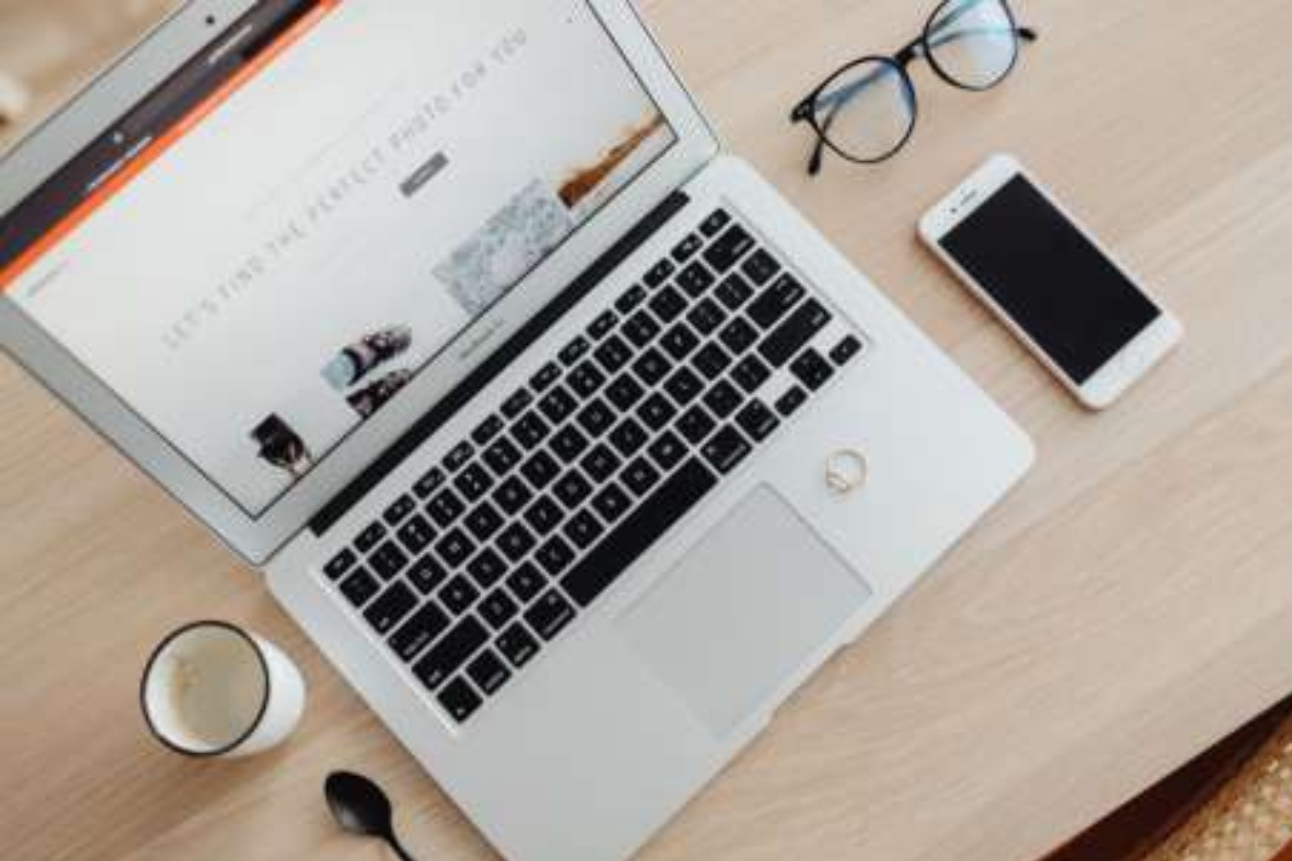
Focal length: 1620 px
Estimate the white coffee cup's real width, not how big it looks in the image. About 6.6cm.
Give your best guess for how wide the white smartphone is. About 6.3cm.
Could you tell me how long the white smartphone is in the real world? About 13.6cm.
